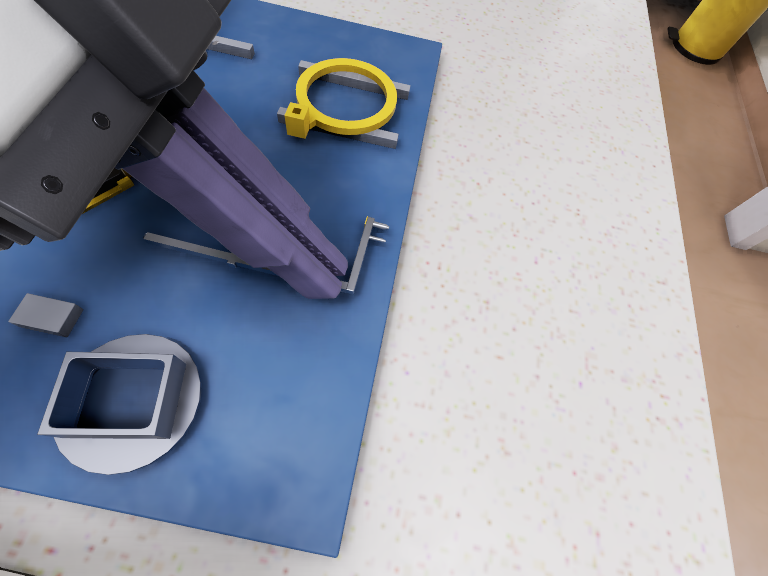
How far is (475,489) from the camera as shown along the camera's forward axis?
0.738 ft

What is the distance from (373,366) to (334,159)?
0.162m

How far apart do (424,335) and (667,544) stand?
18.0 centimetres

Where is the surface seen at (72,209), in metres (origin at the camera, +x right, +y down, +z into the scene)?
(-0.084, -0.021, 0.106)

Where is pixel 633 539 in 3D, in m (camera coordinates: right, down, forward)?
(0.141, 0.142, 0.223)

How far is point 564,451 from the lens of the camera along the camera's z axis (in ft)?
0.786

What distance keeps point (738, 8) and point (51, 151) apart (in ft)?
8.409

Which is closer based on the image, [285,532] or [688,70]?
[285,532]

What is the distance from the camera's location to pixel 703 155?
5.381 ft

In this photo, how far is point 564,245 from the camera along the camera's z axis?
306 mm

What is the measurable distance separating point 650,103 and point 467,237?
265 millimetres

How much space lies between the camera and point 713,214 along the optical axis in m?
1.503

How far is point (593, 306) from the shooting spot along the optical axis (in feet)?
0.935

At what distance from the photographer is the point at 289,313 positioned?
0.245m

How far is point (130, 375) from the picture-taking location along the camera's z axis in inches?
8.65

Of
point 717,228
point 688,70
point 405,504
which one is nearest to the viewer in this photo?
point 405,504

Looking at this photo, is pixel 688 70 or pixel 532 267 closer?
pixel 532 267

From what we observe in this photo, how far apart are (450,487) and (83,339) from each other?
226 millimetres

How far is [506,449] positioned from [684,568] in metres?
0.112

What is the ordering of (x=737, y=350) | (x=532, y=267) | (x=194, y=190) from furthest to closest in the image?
(x=737, y=350) → (x=532, y=267) → (x=194, y=190)

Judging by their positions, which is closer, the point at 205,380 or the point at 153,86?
the point at 153,86

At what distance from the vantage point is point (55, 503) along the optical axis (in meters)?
0.201

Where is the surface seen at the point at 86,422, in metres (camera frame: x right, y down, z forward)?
(-0.156, 0.071, 0.208)
